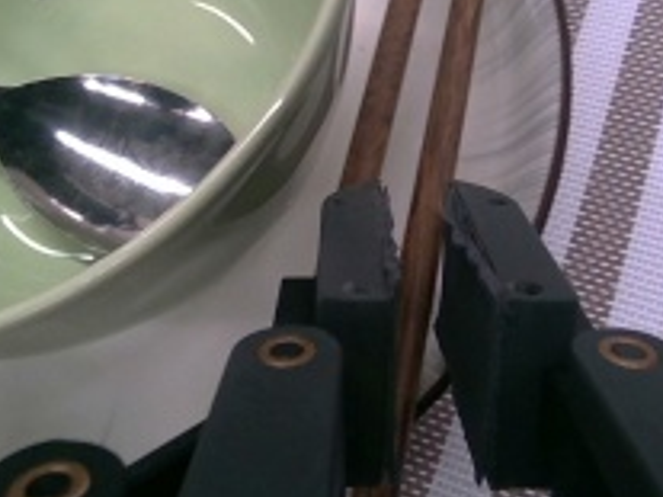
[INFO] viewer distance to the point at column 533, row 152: 4.8 inches
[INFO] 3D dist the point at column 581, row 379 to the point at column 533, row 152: 2.5 inches
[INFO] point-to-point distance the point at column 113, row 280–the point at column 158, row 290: 0.5 inches
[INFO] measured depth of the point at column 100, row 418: 5.5 inches
